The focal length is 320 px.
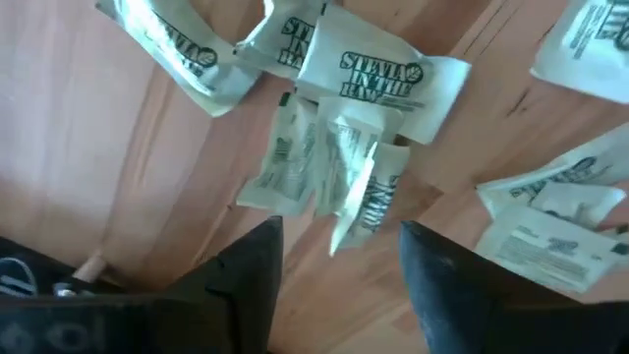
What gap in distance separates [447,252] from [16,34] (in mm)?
187

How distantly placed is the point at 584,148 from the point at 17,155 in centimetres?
27.2

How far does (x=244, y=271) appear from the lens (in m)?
0.070

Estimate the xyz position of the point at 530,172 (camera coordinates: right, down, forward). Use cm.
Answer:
(9.7, -0.3, 14.3)

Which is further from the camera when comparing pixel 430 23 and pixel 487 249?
pixel 487 249

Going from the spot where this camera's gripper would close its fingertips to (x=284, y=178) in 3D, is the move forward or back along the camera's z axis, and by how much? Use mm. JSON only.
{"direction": "forward", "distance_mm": 49}

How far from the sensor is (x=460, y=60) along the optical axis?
0.405ft

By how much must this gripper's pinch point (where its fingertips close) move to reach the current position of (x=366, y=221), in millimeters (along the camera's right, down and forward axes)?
(12, 0, 34)

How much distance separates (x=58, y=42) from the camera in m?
0.134

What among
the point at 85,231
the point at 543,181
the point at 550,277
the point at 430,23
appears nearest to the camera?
the point at 430,23

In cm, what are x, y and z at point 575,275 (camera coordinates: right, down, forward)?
(13.4, 4.9, 16.2)

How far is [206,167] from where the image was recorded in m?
0.160

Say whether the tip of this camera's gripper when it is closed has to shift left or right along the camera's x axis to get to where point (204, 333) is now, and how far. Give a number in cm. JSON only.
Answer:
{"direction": "left", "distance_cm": 2.9}

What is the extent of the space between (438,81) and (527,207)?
0.079 m

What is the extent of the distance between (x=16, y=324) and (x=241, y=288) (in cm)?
3.8

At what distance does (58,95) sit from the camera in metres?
0.147

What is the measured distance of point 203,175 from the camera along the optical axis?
163 mm

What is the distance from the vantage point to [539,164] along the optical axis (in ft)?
0.469

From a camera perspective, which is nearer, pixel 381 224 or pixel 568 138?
pixel 568 138

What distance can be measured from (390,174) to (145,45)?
11.4 centimetres

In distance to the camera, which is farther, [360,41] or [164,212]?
[164,212]

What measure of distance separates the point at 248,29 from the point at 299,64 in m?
0.024

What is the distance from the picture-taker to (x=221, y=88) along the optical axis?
13.5 cm

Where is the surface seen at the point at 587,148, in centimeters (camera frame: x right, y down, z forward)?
(11.2, -1.3, 13.0)

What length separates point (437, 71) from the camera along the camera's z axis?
0.405 ft

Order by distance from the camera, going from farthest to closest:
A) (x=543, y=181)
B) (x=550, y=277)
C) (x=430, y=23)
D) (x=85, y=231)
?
(x=85, y=231) > (x=550, y=277) > (x=543, y=181) > (x=430, y=23)

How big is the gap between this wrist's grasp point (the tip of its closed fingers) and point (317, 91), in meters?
0.061
